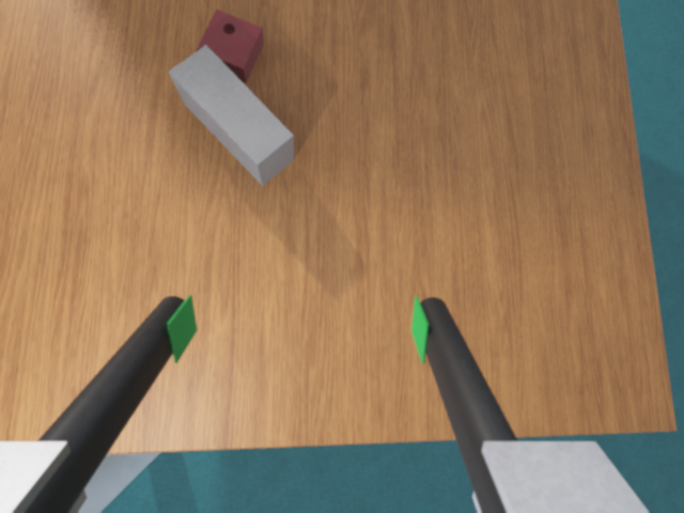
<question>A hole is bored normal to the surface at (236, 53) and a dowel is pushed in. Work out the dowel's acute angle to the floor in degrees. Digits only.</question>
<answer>90</answer>
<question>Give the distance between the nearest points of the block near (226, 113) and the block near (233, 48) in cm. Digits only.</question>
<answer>1</answer>
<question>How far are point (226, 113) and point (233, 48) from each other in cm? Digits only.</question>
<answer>11</answer>
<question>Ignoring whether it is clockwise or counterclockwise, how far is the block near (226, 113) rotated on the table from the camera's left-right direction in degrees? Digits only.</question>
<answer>46</answer>
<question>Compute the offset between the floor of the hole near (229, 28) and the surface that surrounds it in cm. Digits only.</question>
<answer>1</answer>
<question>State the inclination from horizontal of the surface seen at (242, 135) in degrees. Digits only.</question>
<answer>0</answer>
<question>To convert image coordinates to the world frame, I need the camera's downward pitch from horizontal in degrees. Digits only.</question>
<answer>78</answer>
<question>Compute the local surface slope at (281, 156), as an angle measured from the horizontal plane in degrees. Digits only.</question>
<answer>90</answer>
